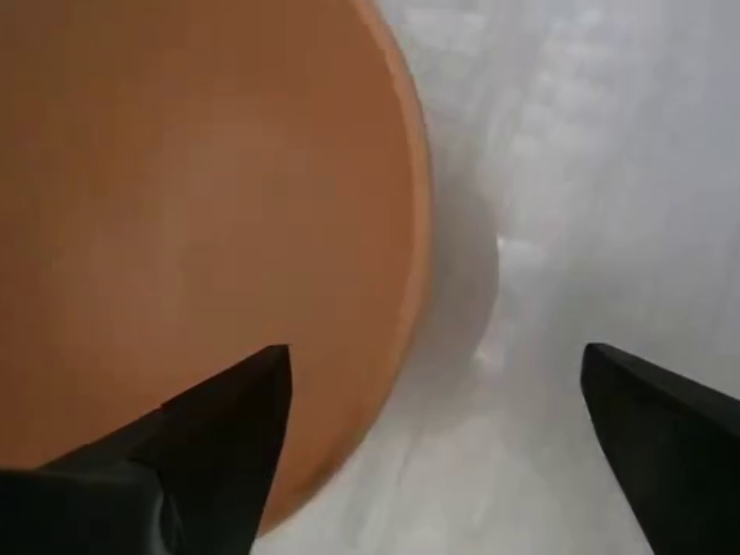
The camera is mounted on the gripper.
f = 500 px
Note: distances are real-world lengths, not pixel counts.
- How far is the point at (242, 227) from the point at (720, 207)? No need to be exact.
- 14 centimetres
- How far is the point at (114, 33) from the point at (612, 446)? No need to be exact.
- 16 centimetres
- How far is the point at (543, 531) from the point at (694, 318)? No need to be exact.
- 8 centimetres
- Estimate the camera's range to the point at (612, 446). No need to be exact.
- 9 centimetres
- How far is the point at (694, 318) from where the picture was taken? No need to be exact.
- 13 centimetres
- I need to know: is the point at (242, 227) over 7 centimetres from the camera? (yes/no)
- yes
